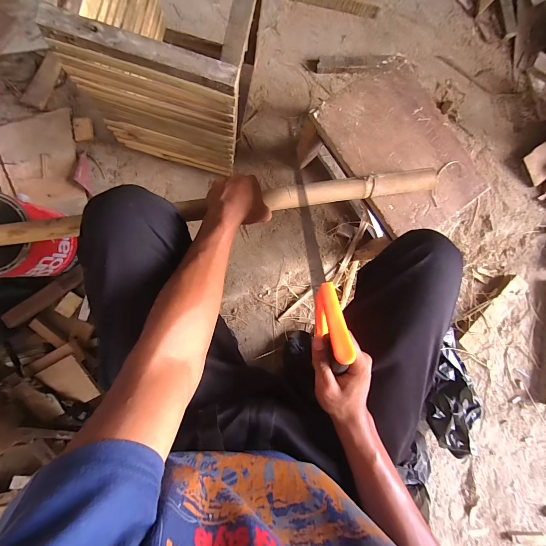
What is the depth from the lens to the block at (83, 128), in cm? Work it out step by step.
Opposite edges: (83, 117), (83, 142)
True size across the line of sight ≈ 5.9 cm
Size in pixels = 142 − 117 = 25 px
Focal length ≈ 290 px
Distance = focal length × true size / size in pixels = 290 × 5.9 / 25 = 68.4 cm
